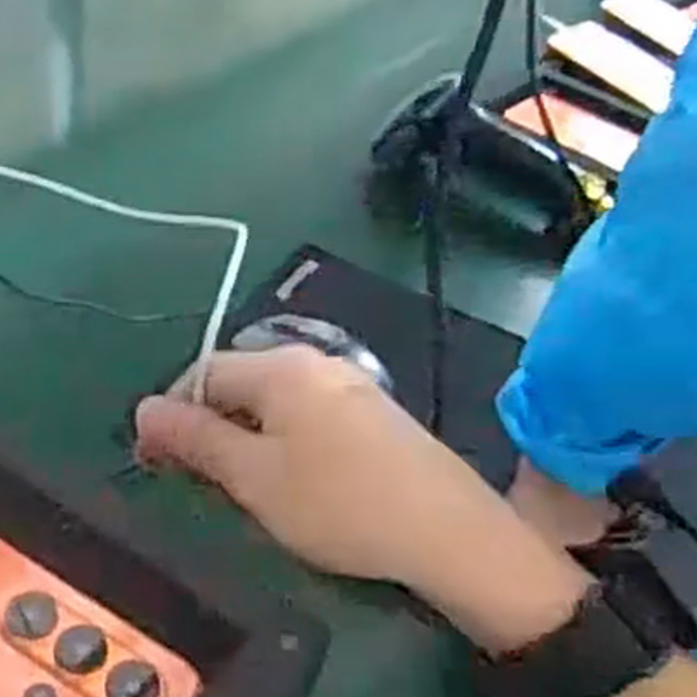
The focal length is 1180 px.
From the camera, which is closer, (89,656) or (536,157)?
(89,656)

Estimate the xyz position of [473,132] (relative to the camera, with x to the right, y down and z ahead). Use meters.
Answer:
(0.089, -0.158, 0.868)

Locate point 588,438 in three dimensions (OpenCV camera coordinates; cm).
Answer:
(11.3, 4.2, 59.7)

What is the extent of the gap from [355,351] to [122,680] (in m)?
0.367

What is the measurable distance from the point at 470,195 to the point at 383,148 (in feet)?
0.249

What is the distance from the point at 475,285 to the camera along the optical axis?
0.874 m

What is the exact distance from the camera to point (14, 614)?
14.64 inches

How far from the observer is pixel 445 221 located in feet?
2.884

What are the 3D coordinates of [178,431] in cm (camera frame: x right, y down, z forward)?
(-6.2, 3.0, 42.5)

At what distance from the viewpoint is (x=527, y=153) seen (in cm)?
85.6

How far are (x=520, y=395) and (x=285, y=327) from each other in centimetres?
15.6

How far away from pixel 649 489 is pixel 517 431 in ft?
0.781

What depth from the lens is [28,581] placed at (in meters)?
0.381

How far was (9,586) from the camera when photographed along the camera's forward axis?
0.378 metres

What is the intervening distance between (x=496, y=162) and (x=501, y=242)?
0.058m

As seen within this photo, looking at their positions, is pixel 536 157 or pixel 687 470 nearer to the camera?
pixel 687 470

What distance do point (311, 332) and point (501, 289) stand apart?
0.207 m

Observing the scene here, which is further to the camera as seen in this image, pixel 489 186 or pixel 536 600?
pixel 489 186

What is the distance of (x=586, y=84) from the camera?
1042 mm

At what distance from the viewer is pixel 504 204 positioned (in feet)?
2.857

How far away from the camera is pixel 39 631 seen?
0.371 metres
